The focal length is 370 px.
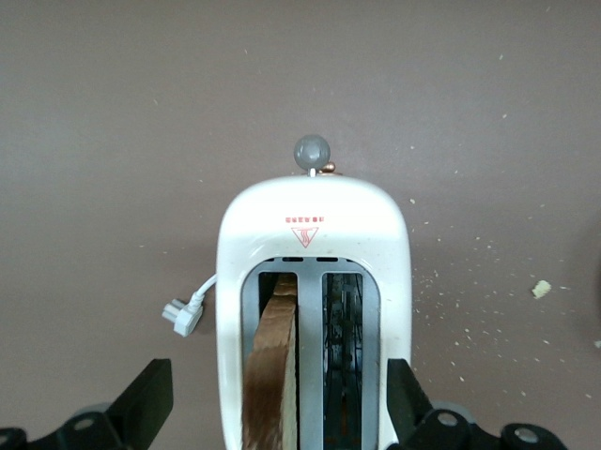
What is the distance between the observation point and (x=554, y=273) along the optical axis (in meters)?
0.366

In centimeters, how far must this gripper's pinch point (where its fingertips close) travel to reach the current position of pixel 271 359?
1.8

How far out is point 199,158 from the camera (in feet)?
1.288

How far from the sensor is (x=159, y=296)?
1.353 ft

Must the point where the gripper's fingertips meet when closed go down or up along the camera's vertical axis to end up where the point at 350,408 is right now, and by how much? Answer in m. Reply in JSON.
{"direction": "down", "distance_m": 0.061}

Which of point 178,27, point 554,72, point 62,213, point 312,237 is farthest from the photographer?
point 62,213

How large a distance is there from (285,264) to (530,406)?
1.100 feet

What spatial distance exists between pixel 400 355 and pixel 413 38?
0.303 m

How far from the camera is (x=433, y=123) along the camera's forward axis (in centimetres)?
36.5

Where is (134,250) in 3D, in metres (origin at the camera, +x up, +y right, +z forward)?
(-0.025, -0.191, 0.410)

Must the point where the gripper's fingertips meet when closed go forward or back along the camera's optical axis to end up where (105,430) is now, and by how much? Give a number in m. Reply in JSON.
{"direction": "back", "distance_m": 0.064}

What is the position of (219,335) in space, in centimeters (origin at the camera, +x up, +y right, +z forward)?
(-7.1, -5.6, 24.1)

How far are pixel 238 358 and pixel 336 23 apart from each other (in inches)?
12.93

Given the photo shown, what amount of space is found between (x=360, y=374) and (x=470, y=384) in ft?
0.702

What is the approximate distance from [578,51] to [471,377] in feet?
1.120

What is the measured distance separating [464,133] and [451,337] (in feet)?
0.694

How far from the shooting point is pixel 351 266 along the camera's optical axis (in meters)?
0.230

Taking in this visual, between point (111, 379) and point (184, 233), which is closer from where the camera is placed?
point (184, 233)

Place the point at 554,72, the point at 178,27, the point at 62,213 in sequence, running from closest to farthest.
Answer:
the point at 554,72
the point at 178,27
the point at 62,213

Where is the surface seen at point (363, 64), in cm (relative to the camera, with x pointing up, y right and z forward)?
(16.7, 6.1, 36.7)

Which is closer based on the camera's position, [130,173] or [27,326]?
[130,173]

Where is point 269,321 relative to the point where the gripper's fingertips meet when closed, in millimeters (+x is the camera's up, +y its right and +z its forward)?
(9, -9, 47)

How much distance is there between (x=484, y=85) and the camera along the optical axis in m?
0.357

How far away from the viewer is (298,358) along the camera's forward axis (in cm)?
24.2

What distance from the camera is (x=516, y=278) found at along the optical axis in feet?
1.217

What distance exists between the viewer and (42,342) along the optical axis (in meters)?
0.434
